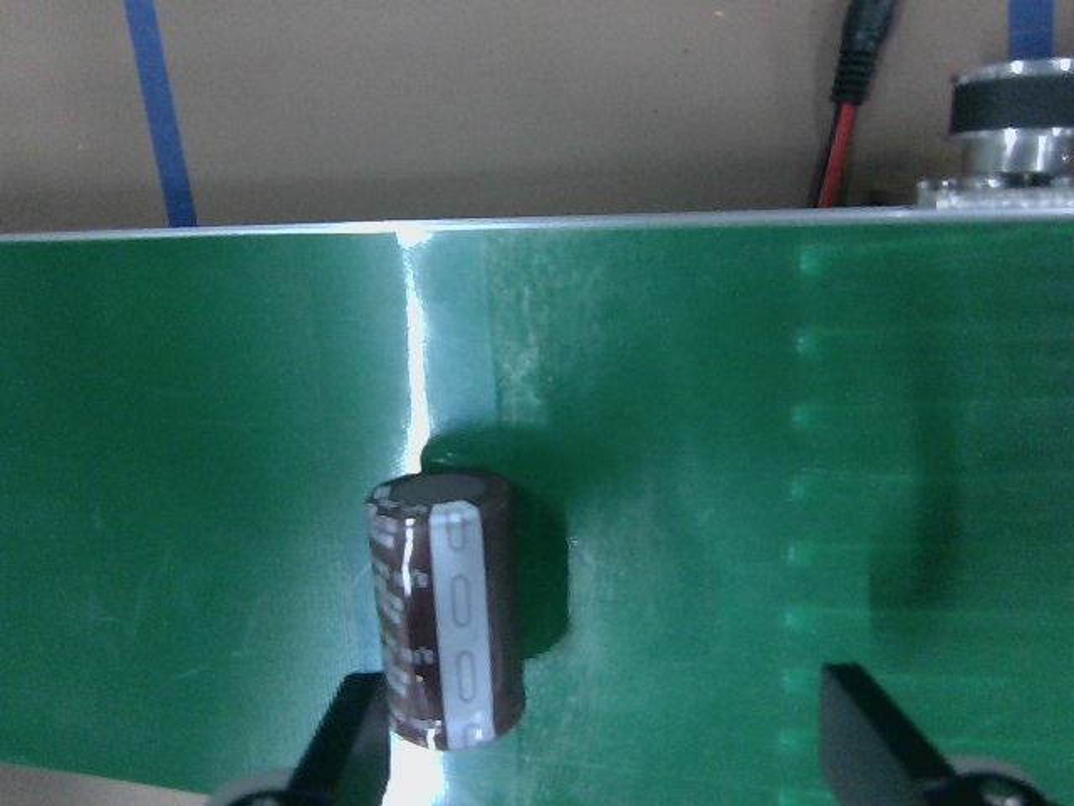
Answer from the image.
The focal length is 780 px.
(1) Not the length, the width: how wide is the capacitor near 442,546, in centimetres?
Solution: 2.9 cm
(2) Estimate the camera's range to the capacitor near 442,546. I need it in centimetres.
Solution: 15.2 cm
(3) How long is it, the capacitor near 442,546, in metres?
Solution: 0.057 m
